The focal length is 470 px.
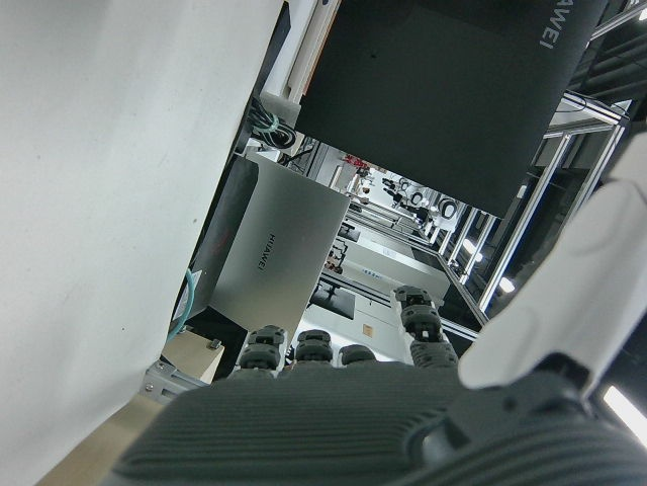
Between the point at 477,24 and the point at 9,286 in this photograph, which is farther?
the point at 477,24

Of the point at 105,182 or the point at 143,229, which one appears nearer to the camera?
the point at 105,182

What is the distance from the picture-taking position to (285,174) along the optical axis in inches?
32.01

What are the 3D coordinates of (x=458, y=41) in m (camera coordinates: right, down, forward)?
(0.171, -0.262, 0.599)

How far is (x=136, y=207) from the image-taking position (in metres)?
0.34

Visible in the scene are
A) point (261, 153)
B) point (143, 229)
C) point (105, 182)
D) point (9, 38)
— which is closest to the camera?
point (9, 38)

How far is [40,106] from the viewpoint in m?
0.21

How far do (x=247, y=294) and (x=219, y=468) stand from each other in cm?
79.9

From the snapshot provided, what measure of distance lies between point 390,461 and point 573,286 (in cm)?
4.1

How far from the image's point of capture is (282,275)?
2.753 feet

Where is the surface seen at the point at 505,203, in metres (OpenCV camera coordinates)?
(0.236, -0.056, 0.610)

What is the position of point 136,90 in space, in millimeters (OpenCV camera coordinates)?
(-112, -93, 279)

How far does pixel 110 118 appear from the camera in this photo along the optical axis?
26.5cm

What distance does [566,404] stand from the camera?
0.235ft

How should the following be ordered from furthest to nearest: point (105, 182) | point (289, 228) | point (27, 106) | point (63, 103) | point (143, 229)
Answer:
point (289, 228), point (143, 229), point (105, 182), point (63, 103), point (27, 106)

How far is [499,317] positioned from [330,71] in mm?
612

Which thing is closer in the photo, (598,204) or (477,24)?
(598,204)

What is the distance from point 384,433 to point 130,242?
0.32m

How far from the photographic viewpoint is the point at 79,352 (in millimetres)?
349

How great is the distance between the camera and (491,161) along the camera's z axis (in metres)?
0.61

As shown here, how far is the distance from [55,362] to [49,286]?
76 millimetres

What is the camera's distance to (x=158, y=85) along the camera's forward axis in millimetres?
300

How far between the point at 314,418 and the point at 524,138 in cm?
60.0
